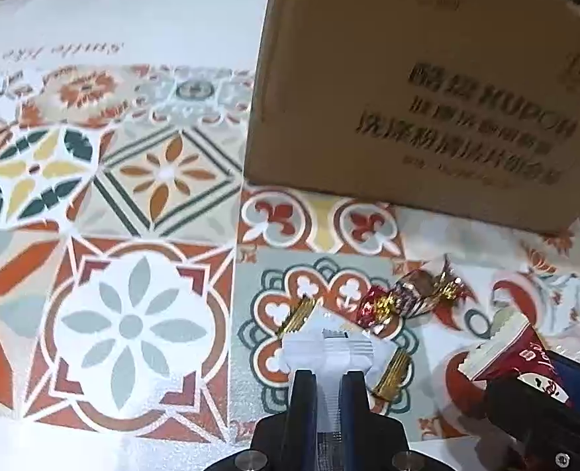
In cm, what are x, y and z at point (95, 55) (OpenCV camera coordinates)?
(-18.3, -17.1, 32.4)

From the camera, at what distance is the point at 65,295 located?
0.558 ft

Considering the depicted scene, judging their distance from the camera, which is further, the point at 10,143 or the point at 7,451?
the point at 10,143

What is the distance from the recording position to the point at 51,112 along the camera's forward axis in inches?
10.24

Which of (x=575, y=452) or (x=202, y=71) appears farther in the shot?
(x=202, y=71)

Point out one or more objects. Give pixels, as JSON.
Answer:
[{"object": "clear white snack packet", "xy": [332, 360]}]

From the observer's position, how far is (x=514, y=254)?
238mm

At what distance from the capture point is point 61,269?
0.587 feet

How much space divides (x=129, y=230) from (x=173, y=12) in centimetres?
33.7

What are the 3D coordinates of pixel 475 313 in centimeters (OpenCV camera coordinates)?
(10.0, 4.1, 20.1)

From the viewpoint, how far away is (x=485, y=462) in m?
0.15

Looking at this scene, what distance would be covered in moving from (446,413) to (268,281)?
10.4 cm

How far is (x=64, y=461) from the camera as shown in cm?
12.3

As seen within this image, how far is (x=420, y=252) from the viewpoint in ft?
0.73

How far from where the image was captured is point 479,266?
0.22m

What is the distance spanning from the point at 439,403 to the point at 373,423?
9.5 cm

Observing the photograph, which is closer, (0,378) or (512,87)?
(0,378)

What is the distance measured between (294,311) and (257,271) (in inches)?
1.08
